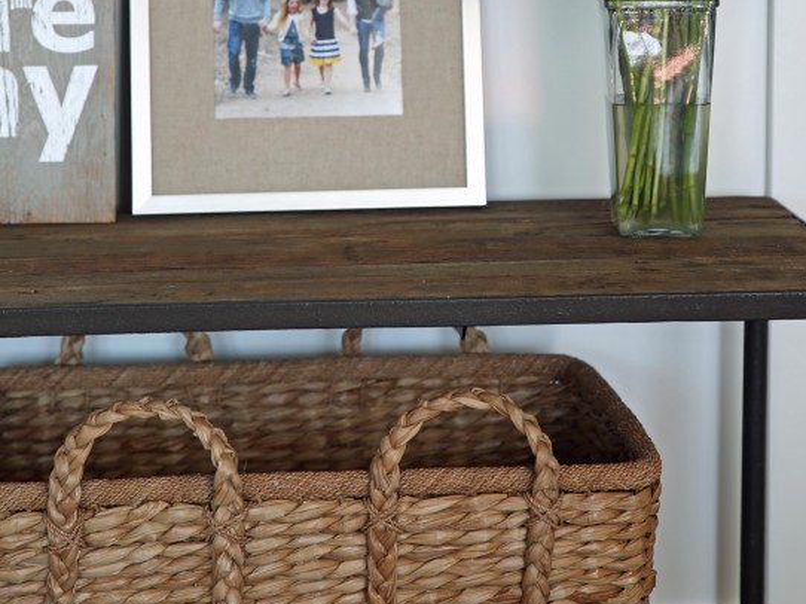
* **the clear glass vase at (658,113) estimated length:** 0.23 m
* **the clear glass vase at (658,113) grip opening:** 0.10 m
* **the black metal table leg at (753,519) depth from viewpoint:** 2.19 m
